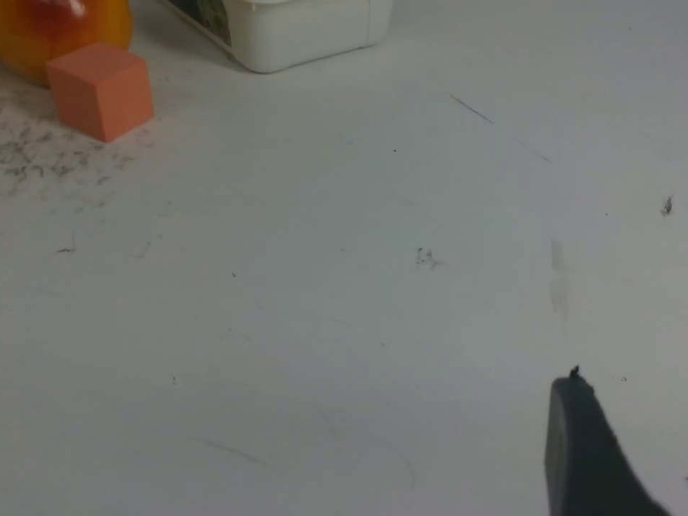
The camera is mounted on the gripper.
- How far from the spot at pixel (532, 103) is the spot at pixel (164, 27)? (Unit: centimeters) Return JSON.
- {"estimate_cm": 27.2}
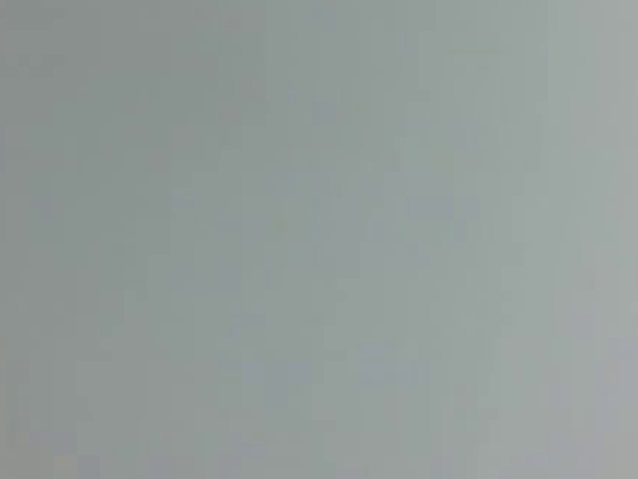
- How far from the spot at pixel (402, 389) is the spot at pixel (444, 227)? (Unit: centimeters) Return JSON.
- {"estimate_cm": 5.6}
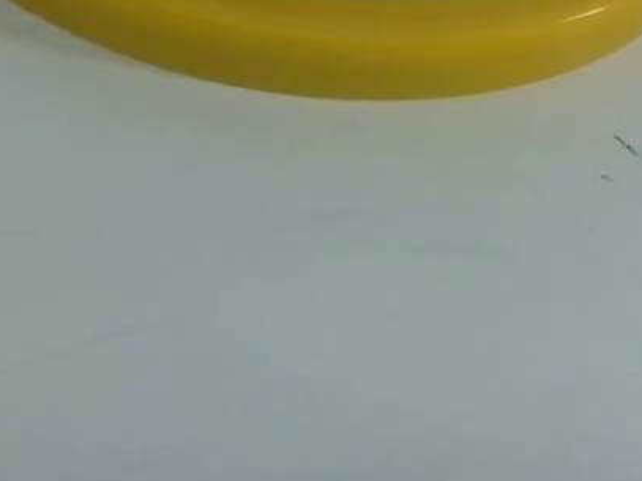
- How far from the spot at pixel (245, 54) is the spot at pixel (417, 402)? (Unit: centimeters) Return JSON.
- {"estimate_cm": 9.2}
